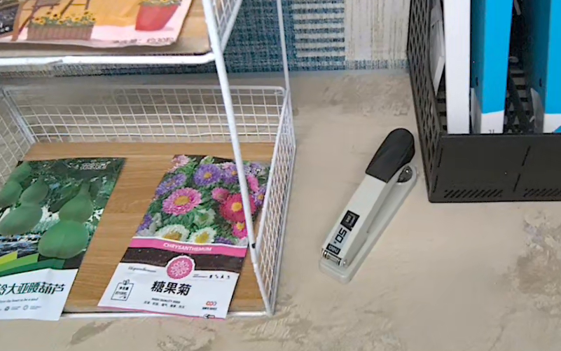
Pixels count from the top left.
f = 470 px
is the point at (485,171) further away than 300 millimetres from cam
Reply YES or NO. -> YES
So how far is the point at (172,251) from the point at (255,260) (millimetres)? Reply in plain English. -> 130 millimetres
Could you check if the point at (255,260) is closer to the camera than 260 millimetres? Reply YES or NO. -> NO
